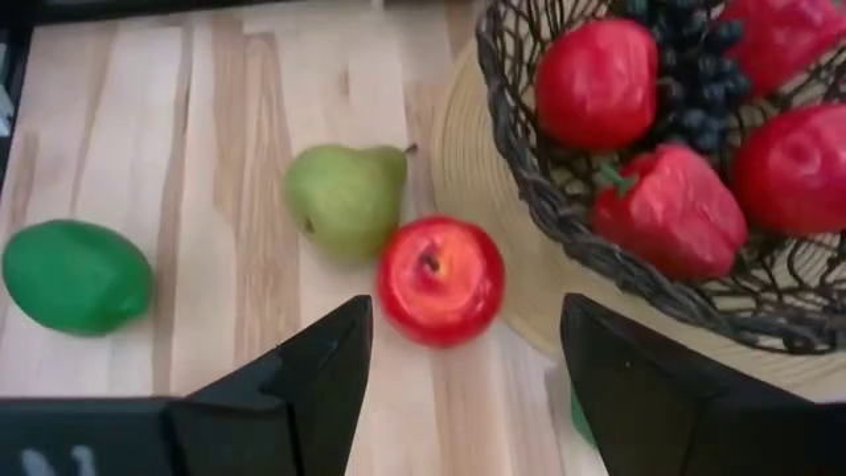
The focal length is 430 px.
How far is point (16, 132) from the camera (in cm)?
34.7
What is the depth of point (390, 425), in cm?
27.6
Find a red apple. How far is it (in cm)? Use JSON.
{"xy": [439, 280], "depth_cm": 23.5}
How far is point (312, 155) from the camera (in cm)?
25.8
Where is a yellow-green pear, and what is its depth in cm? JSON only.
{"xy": [346, 198], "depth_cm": 25.0}
